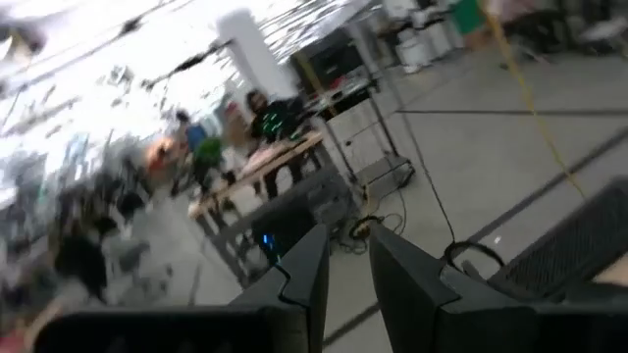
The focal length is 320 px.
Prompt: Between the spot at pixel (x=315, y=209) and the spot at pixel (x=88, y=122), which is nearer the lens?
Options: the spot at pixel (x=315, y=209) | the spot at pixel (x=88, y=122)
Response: the spot at pixel (x=315, y=209)

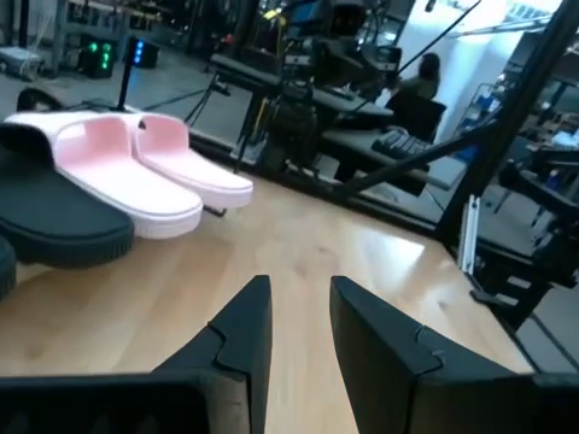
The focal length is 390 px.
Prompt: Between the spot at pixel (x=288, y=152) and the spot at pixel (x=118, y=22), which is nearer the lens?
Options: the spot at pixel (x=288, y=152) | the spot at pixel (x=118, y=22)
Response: the spot at pixel (x=288, y=152)

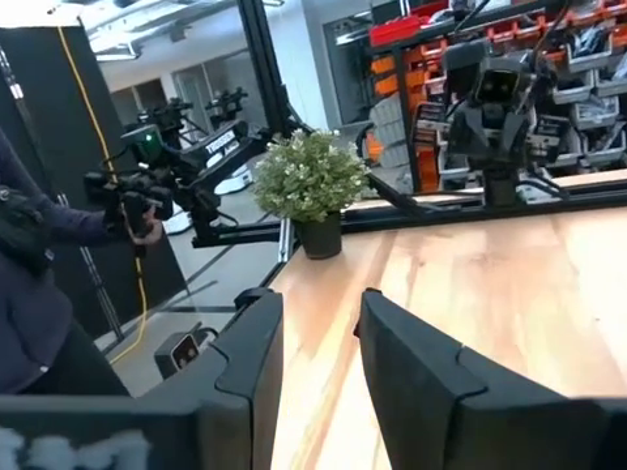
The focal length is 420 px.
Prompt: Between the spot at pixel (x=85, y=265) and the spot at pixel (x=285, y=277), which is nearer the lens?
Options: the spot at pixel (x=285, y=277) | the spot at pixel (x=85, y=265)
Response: the spot at pixel (x=285, y=277)

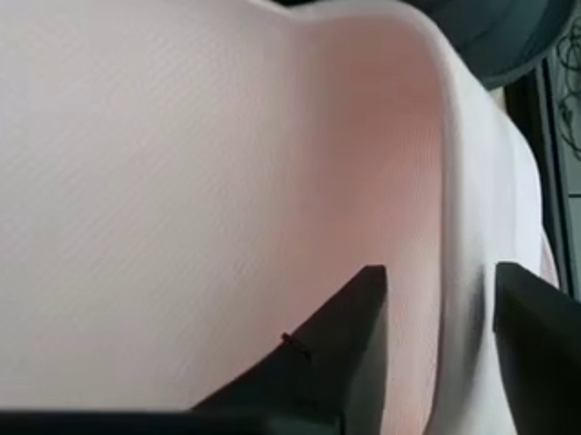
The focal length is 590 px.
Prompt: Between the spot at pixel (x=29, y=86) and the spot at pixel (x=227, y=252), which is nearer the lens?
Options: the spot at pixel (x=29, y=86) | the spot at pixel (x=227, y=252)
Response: the spot at pixel (x=29, y=86)

